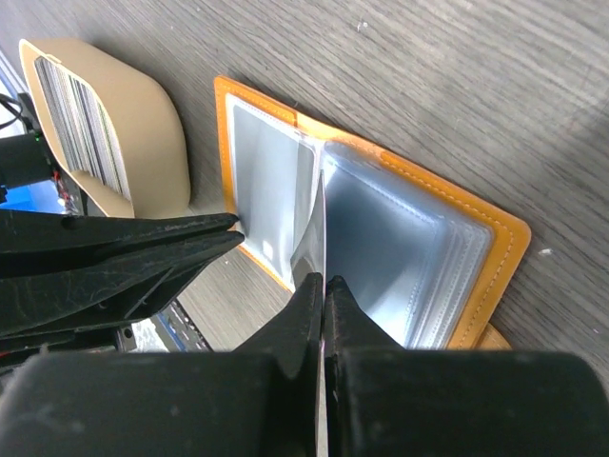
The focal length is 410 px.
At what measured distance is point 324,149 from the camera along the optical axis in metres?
0.158

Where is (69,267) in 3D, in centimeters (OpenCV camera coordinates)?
(-11.0, 1.8, 20.0)

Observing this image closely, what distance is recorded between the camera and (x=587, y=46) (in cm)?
9.2

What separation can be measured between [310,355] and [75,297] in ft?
0.498

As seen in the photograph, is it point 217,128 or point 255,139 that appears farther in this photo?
point 217,128

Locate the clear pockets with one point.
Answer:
(389, 257)

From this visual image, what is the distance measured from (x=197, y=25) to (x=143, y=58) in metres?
0.079

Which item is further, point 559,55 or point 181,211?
point 181,211

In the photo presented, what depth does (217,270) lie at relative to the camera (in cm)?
30.6

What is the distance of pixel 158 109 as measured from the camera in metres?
0.247

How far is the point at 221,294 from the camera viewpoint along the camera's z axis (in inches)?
12.42

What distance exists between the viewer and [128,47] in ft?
0.931

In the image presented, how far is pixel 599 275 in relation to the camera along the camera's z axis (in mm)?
107

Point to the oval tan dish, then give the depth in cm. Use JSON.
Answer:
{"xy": [156, 124], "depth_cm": 24.5}

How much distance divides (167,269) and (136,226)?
1.10 inches

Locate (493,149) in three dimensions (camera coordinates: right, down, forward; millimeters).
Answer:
(56, -23, 118)

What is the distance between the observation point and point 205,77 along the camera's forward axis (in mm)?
224

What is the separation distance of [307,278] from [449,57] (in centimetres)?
8.1

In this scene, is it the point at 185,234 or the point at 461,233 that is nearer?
the point at 461,233
